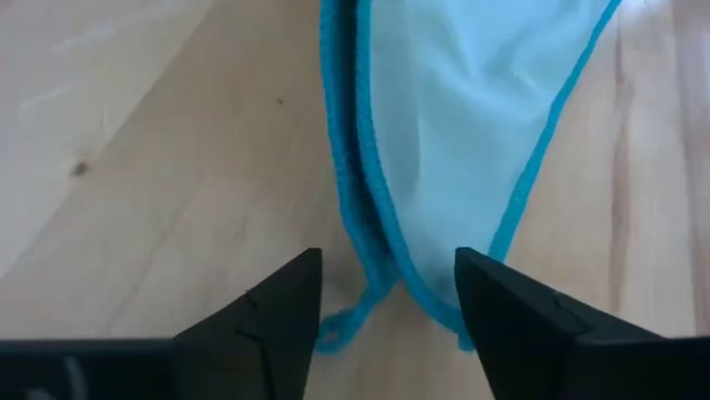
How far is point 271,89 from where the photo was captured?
4.95 inches

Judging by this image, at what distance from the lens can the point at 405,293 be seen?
0.11 metres

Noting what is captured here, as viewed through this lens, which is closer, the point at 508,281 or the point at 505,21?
the point at 508,281

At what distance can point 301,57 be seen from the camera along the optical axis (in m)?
0.13

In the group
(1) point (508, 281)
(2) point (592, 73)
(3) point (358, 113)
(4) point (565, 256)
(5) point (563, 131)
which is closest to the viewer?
(1) point (508, 281)

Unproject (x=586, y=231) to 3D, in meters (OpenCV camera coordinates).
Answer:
(0.098, 0.012, 0.152)

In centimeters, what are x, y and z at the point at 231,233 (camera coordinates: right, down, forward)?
(-3.7, 0.9, 10.6)

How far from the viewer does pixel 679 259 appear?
0.17 m

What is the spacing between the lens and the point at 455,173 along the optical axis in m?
0.13

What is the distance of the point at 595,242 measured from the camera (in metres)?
0.15

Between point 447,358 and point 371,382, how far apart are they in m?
0.03

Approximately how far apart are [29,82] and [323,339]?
11.1 centimetres

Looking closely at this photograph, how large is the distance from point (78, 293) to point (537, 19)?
0.716 ft

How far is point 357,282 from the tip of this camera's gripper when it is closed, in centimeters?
1.1

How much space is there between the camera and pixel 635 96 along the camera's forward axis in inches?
7.76

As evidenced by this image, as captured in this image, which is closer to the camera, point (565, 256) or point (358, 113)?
point (358, 113)

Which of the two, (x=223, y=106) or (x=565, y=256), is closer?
(x=223, y=106)

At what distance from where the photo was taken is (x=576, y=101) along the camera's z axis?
17.9 cm

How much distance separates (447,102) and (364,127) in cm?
4.6

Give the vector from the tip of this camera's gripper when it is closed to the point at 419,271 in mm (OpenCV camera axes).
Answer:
(10, 3, 6)

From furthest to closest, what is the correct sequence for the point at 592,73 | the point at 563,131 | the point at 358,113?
the point at 592,73 → the point at 563,131 → the point at 358,113

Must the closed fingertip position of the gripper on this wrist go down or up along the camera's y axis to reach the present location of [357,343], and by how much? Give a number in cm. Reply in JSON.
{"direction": "down", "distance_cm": 2.2}

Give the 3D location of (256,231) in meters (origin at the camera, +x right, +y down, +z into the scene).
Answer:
(-0.030, 0.008, 0.108)

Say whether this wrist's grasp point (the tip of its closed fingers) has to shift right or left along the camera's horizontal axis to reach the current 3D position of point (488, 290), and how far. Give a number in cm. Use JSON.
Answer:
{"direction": "right", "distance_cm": 2.1}

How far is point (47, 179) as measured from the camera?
9.5 centimetres

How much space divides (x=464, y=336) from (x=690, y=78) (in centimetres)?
23.8
